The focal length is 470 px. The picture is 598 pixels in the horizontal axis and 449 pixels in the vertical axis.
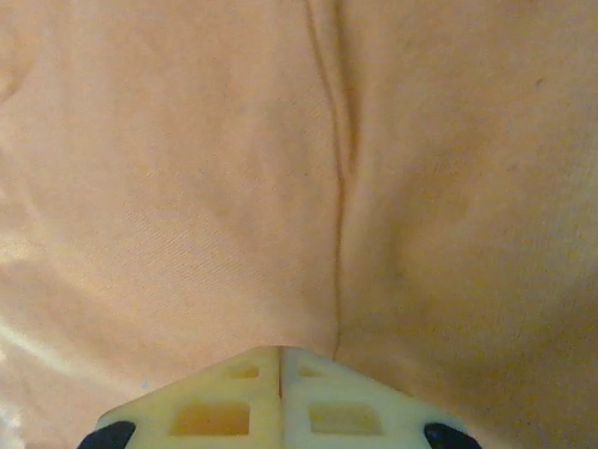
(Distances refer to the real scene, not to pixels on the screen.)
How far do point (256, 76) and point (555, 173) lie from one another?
5.6cm

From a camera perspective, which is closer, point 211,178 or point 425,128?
point 425,128

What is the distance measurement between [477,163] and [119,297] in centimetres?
10.7

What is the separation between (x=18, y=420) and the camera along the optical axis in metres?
0.179

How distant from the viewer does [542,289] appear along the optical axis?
8.2cm

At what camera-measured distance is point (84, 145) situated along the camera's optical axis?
125 mm

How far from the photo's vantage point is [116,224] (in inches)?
5.09

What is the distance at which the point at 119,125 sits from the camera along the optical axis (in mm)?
117

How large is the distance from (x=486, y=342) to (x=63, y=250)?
123mm

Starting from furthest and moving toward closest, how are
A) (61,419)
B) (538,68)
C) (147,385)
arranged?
1. (61,419)
2. (147,385)
3. (538,68)

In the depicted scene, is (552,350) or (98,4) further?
(98,4)

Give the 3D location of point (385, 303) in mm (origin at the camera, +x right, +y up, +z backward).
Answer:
(17, -16, -97)

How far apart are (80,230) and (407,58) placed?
0.350 feet

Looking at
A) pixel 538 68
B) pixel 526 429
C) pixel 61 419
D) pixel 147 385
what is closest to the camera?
pixel 538 68

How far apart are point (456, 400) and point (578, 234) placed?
0.041 meters

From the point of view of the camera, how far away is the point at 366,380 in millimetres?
77

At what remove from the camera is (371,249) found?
9.5 cm

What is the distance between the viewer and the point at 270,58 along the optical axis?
0.091 metres

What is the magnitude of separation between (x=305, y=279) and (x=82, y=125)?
7.4 cm

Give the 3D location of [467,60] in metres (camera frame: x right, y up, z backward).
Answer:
(0.027, 0.026, -0.076)

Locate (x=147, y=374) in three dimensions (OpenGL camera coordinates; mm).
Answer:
(-46, -46, -144)

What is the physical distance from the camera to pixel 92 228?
135 mm

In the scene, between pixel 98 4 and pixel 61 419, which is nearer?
pixel 98 4
